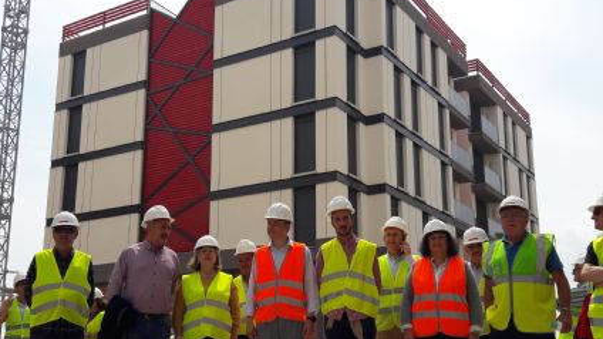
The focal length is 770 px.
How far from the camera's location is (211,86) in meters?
32.9

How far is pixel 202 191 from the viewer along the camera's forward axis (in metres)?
31.9

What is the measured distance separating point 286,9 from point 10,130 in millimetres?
29180

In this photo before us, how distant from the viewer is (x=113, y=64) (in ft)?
115

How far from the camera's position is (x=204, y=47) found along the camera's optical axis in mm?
33539

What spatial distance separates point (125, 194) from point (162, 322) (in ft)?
90.2

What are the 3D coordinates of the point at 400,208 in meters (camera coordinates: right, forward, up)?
(3.87, 30.08, -1.53)

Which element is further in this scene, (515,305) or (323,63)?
(323,63)

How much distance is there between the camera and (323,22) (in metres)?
29.2

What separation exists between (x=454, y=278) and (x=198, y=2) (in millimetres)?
30095

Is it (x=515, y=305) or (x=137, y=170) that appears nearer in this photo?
(x=515, y=305)

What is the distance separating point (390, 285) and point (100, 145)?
29401 mm

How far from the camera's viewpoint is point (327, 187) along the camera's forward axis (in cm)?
2757

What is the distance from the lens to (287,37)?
98.5ft

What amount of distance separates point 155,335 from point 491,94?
124 ft

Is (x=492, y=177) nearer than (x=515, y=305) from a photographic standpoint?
No

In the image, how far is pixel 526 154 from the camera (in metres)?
48.2

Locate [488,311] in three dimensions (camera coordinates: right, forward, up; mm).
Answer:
(1397, 5722, -1058)

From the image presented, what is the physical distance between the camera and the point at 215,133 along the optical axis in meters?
30.9

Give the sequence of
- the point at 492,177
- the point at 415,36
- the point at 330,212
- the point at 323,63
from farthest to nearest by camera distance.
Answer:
1. the point at 492,177
2. the point at 415,36
3. the point at 323,63
4. the point at 330,212

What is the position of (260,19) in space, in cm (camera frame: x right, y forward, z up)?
(-163, 3101, 601)

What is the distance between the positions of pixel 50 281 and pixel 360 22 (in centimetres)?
2605

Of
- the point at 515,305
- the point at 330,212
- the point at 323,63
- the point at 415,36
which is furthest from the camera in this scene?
the point at 415,36
